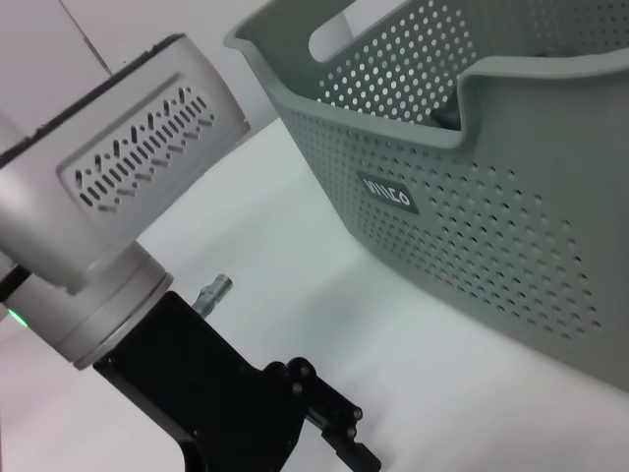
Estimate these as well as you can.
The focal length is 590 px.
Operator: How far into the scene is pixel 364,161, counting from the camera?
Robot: Around 34.9 cm.
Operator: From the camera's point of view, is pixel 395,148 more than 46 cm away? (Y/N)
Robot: N.
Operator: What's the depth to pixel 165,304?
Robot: Around 24.4 cm.
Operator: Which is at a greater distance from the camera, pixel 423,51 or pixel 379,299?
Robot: Pixel 423,51.
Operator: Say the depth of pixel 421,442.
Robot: Around 33.6 cm.
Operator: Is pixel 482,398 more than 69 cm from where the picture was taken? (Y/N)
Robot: N.
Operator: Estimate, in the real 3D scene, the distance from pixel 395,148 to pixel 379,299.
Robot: Around 16.3 cm.
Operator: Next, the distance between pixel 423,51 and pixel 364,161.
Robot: Around 23.3 cm.
